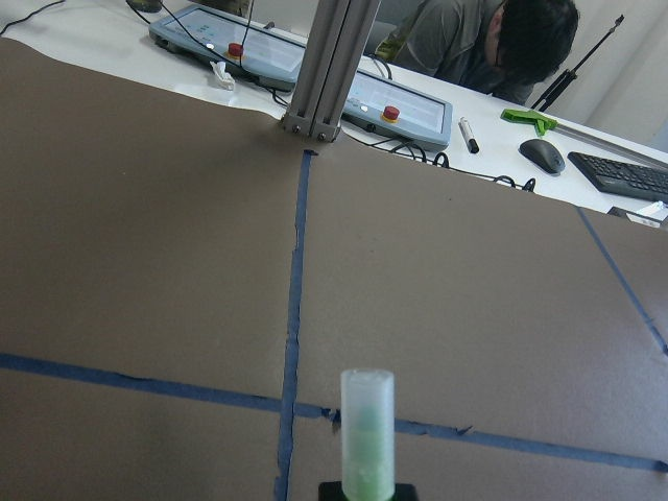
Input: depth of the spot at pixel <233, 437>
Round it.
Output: Close to 30 cm.
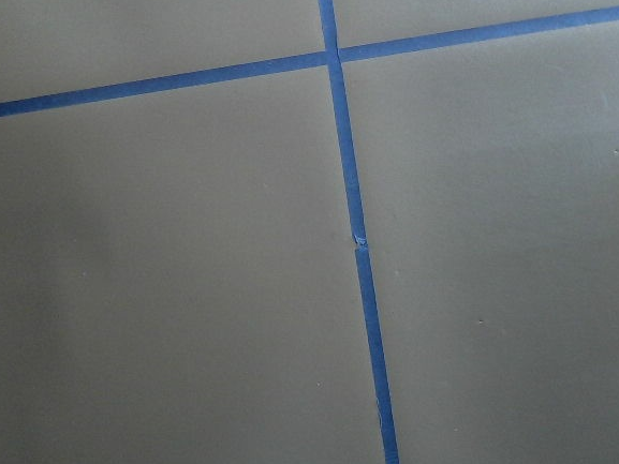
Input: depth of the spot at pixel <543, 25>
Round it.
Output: Close to 35 cm.
